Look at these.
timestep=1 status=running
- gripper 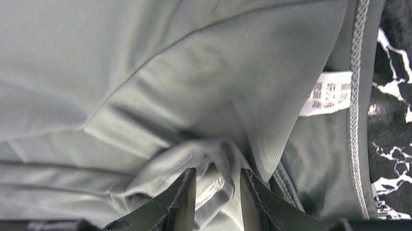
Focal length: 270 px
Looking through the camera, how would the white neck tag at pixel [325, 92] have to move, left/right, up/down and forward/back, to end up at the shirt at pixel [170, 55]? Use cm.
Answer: left: 8.3 cm, up: 2.2 cm and forward: 0.8 cm
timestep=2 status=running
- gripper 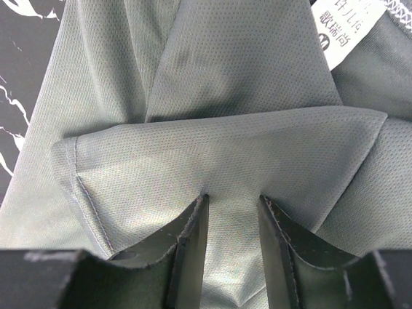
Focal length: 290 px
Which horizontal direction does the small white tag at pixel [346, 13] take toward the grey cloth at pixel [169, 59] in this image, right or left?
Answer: left
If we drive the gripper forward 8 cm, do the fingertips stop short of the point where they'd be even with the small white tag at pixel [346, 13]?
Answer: no
